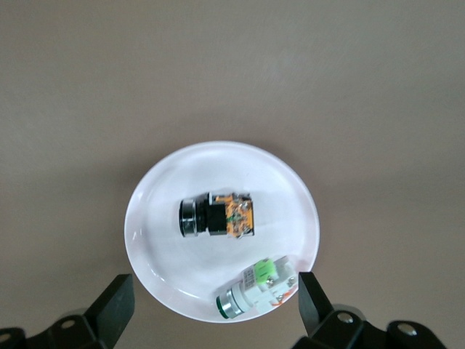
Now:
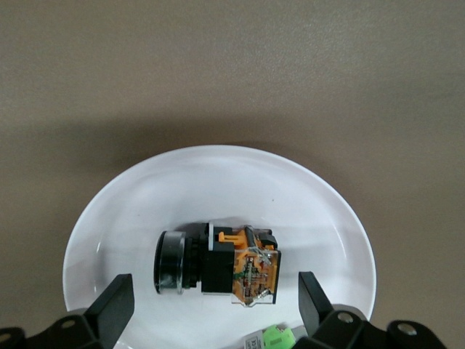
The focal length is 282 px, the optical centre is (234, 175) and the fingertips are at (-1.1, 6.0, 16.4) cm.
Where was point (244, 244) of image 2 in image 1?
[231, 200]
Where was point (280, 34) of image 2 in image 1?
[236, 74]
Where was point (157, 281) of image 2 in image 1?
[182, 230]
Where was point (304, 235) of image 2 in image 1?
[270, 194]
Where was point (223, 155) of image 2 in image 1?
[213, 149]
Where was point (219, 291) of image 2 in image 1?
[218, 230]
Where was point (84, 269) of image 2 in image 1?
[136, 229]
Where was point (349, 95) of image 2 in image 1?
[284, 105]
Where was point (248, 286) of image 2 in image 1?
[236, 225]
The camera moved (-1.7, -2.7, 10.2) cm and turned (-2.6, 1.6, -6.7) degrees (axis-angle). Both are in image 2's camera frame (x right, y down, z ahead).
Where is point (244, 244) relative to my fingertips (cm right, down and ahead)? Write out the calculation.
Same point in image 1: (231, 200)
Lens distortion: small
With the camera's turn undone = (231, 200) rotated by (2.6, -1.6, 6.7) degrees = (221, 186)
Shift in y = 186 - 244 = -58 px
Pixels from centre = 186 - 175 = 11 px
Depth = (focal length * move down - pixels from centre * move ahead) / shift = (282 * (-2.7) - 11 * 10.2) / (-58) = (-761.4 - 112.2) / (-58) = -873.6 / (-58) = 15.1 cm
Right of the camera = (x - centre x) * depth / focal length = (244 - 234) * 15.1 / 282 = 0.5 cm
Down from the camera = (y - centre y) * depth / focal length = (244 - 175) * 15.1 / 282 = 3.7 cm
From the fingertips = (right, down, depth) - fingertips = (0.5, 3.7, 15.1) - (-1.1, 6.0, 16.4) = (1.6, -2.3, -1.3) cm
Between the fingers? no
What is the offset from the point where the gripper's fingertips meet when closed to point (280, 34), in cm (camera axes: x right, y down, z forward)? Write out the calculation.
Same point in image 1: (236, 74)
Lens distortion: small
With the camera's turn undone = (236, 74) rotated by (2.6, -1.6, 6.7) degrees = (241, 60)
Shift in x = 241 - 280 = -39 px
Pixels from centre = 241 - 234 = 7 px
Depth = (focal length * move right - pixels from centre * move ahead) / shift = (282 * (-1.7) - 7 * 10.2) / (-39) = (-479.4 - 71.4) / (-39) = -550.8 / (-39) = 14.1 cm
Right of the camera = (x - centre x) * depth / focal length = (280 - 234) * 14.1 / 282 = 2.3 cm
Down from the camera = (y - centre y) * depth / focal length = (34 - 175) * 14.1 / 282 = -7.0 cm
From the fingertips = (right, down, depth) - fingertips = (2.3, -7.0, 14.1) - (-1.1, 6.0, 16.4) = (3.4, -13.0, -2.3) cm
Between the fingers? no
